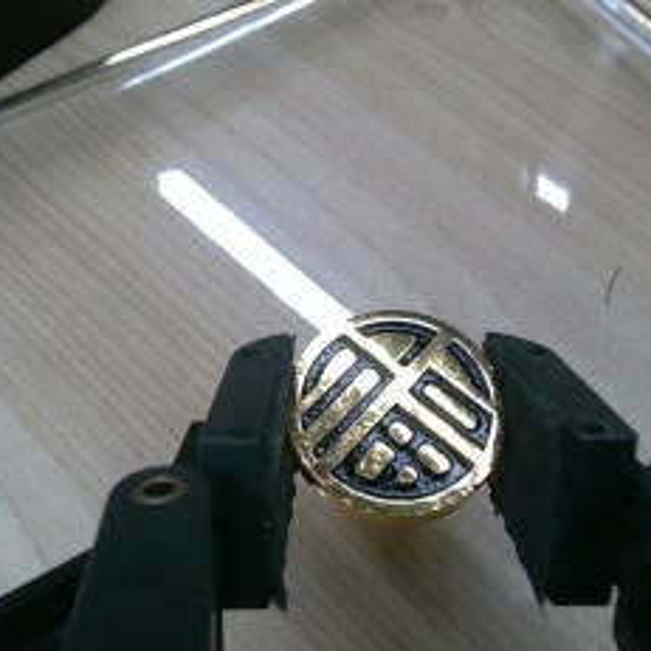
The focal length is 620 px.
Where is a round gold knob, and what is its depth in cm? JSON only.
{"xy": [395, 421], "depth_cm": 9.0}
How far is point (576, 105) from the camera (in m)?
0.17
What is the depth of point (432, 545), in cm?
12.3
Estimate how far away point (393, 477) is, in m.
0.09
